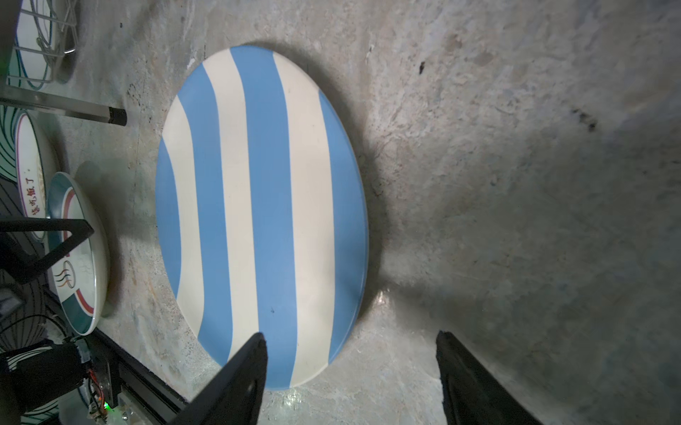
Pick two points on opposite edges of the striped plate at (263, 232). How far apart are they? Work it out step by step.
Real span ≈ 19.0 cm
Opposite edges: (240, 47), (283, 388)
Span in pixels = sqrt((283 - 240)^2 + (388 - 47)^2) = 344 px
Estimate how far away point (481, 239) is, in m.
0.096
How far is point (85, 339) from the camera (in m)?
0.352
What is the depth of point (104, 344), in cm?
33.4
